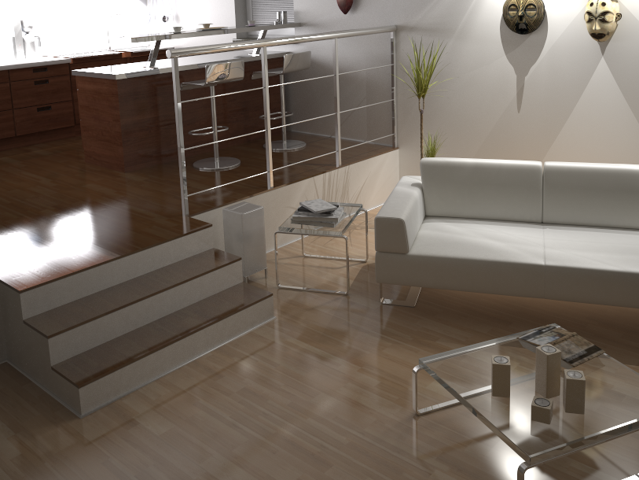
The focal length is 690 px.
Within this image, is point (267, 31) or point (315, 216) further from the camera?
point (267, 31)

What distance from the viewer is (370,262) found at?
475 cm

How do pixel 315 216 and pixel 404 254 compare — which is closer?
pixel 404 254

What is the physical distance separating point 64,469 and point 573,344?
84.2 inches

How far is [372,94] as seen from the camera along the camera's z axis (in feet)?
19.5

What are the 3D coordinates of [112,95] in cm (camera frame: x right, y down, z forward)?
(-162, -112, 524)

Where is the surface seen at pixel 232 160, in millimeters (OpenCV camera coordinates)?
(-716, -650, 5612)

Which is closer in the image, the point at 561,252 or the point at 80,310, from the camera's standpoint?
the point at 80,310

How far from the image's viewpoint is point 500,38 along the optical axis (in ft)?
16.5

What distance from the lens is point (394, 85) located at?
18.8 ft

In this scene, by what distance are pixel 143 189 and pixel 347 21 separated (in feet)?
7.79

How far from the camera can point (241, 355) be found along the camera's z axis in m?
3.66

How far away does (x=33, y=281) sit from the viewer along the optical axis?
3453 millimetres

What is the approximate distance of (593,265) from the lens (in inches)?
143

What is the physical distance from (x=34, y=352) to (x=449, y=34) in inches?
147

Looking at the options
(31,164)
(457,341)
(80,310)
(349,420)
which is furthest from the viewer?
(31,164)

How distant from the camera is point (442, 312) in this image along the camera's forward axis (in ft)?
13.3

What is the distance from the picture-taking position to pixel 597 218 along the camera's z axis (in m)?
4.09

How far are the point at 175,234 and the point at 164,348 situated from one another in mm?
787

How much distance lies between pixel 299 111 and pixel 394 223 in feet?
10.1

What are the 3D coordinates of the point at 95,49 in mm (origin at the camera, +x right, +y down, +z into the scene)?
(-2429, -2032, 7146)

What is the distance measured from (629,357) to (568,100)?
6.61 feet

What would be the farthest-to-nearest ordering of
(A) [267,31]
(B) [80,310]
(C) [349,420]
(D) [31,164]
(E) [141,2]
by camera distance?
(E) [141,2] > (A) [267,31] > (D) [31,164] > (B) [80,310] > (C) [349,420]
